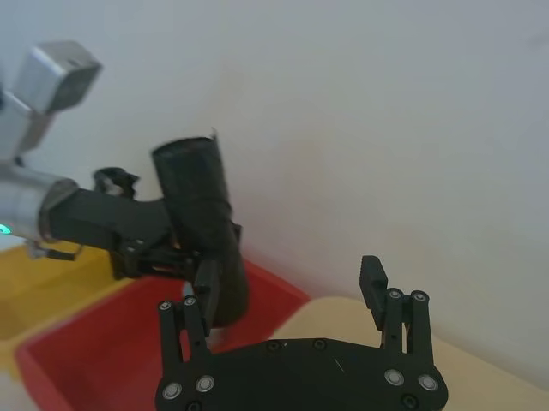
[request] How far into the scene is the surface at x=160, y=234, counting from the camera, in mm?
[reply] about 249 millimeters
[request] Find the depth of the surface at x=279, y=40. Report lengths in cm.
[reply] about 35.2 centimeters
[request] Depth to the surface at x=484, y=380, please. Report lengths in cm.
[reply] about 29.3 centimeters
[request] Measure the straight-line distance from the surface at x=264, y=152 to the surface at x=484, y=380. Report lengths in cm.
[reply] about 31.6 centimeters
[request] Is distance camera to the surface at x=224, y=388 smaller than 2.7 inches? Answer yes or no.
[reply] no
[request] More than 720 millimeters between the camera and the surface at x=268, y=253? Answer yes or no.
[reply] no
